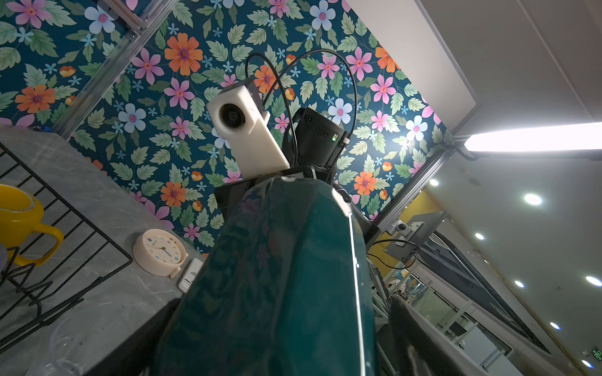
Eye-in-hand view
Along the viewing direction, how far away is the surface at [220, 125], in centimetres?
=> 18
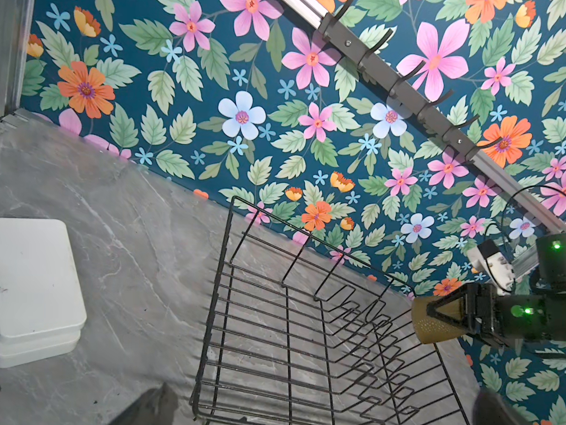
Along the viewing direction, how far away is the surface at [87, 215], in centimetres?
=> 51
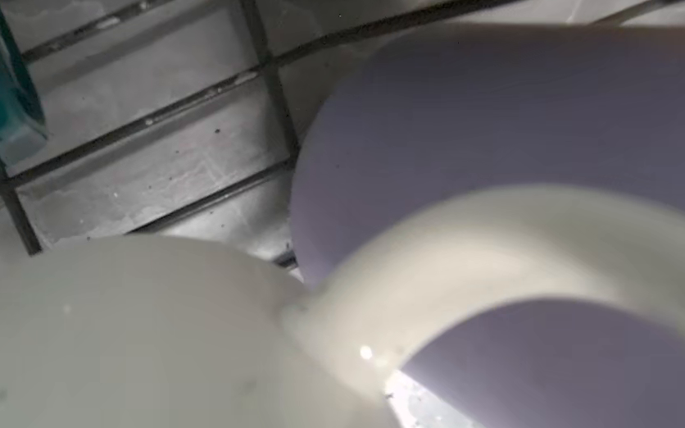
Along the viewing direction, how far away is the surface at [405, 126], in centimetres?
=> 12
